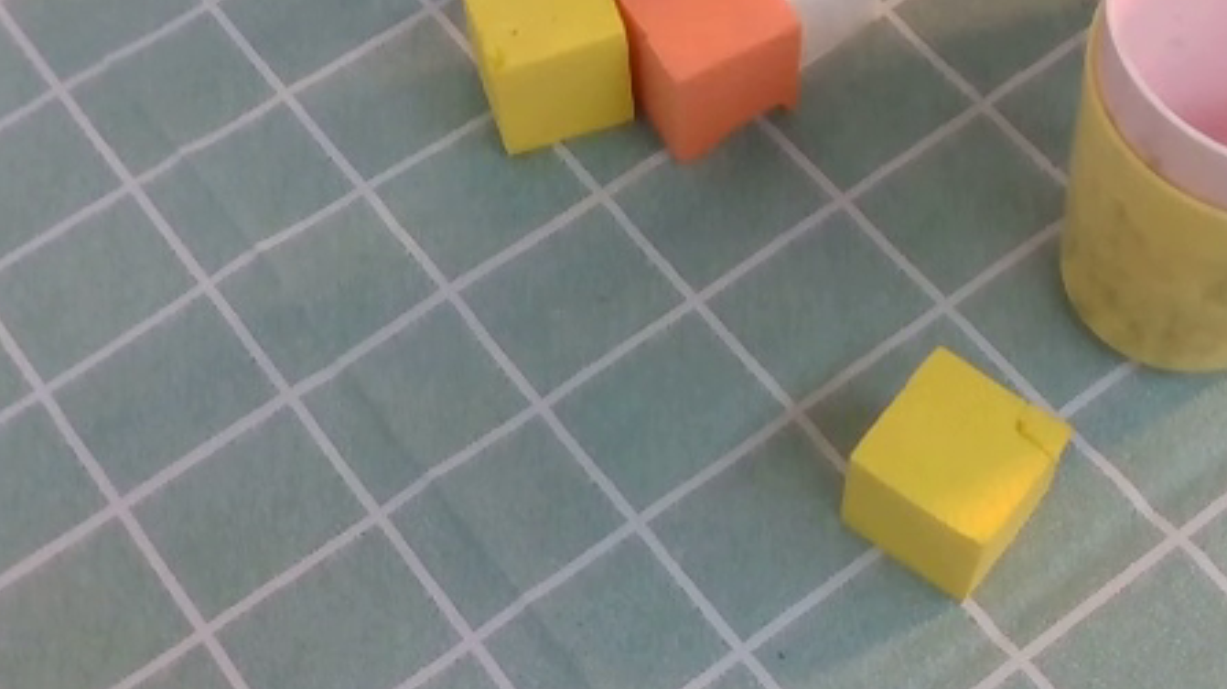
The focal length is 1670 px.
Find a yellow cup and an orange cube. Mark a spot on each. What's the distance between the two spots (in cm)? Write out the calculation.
Yellow cup: at (1187, 284), depth ≈ 35.1 cm
Orange cube: at (712, 28), depth ≈ 41.3 cm
Difference in the image plane ≈ 11.9 cm
Depth difference = 41.3 − 35.1 = 6.2 cm
Straight-line distance = √(difference in the image plane² + depth difference²) = √(11.9² + 6.2²) = 13.4 cm
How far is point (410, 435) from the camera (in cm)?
40.9
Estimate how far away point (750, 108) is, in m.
0.435
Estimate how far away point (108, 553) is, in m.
0.398
